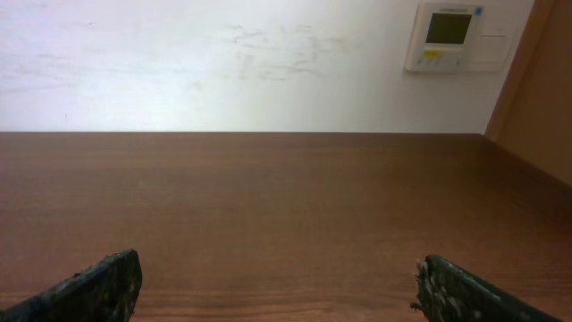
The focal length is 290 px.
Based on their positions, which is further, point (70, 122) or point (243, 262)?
point (70, 122)

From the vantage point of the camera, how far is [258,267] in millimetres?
309

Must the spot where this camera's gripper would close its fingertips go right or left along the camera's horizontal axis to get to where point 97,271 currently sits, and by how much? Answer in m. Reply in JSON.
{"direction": "left", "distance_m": 0.048}

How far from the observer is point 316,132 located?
2.136ft

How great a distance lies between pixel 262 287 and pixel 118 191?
0.267 metres

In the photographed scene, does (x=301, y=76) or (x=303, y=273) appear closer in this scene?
(x=303, y=273)

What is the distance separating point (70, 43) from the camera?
1.680ft

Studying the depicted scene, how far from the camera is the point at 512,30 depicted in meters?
0.584

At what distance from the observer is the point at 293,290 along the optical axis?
0.943ft

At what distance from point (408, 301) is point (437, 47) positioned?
1.664 feet

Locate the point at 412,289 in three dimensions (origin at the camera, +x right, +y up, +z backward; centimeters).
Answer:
(13.2, -13.2, -29.4)

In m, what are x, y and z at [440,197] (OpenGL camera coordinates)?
(0.242, -0.058, -0.446)

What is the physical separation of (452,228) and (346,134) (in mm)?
317

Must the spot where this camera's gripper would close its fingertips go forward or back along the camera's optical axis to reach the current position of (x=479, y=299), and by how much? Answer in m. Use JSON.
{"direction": "back", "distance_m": 0.027}

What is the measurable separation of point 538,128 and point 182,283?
0.698m

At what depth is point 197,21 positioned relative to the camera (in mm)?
518

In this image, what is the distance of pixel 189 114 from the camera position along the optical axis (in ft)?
1.963

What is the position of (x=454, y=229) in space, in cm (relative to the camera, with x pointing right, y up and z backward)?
(22.6, -9.2, -38.1)

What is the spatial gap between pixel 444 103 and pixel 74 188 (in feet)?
2.388

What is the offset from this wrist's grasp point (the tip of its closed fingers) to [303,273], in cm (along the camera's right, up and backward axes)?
(2.1, -8.5, -21.1)

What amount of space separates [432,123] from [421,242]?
40.8 cm

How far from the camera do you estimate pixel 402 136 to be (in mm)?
657

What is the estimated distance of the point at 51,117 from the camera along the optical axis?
22.44 inches

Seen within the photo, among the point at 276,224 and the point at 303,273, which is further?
the point at 276,224

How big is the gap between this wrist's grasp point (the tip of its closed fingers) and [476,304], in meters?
0.053

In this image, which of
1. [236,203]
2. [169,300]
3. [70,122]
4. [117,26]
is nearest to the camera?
[169,300]

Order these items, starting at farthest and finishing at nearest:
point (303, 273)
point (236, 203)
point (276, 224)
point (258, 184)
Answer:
1. point (258, 184)
2. point (236, 203)
3. point (276, 224)
4. point (303, 273)
